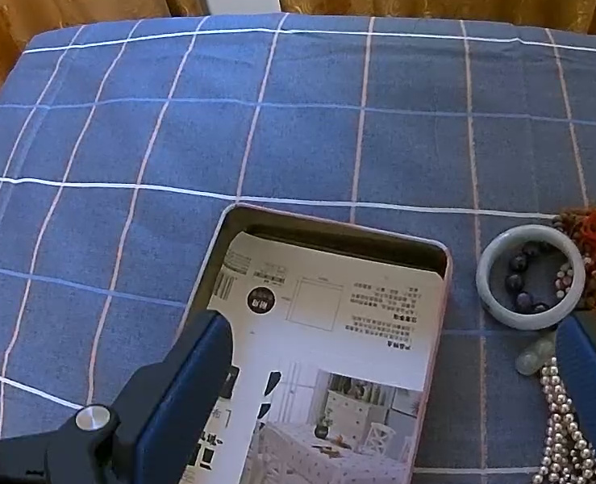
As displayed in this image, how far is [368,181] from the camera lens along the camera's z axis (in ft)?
1.208

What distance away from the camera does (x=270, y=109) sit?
414mm

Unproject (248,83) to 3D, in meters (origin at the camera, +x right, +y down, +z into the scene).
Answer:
(-0.047, -0.141, 0.430)

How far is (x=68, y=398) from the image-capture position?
1.082ft

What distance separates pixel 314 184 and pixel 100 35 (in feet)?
1.118

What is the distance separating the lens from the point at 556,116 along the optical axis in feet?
1.201

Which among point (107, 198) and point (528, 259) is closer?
point (528, 259)

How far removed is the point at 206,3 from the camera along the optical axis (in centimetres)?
91.9

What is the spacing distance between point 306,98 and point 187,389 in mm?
355

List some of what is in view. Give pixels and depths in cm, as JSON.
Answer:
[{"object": "open rectangular pink metal tin", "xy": [436, 264], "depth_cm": 31.6}, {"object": "printed paper insert", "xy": [339, 339], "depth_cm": 32.1}]

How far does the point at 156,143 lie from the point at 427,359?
28.4cm

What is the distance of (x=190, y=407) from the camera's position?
96 mm

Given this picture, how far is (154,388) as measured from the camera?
9.0 centimetres

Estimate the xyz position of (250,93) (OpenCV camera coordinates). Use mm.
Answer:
(-45, -129, 425)

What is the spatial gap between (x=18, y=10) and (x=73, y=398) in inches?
33.40

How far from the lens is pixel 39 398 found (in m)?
0.333

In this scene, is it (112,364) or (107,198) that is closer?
(112,364)

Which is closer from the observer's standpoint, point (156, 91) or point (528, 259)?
point (528, 259)
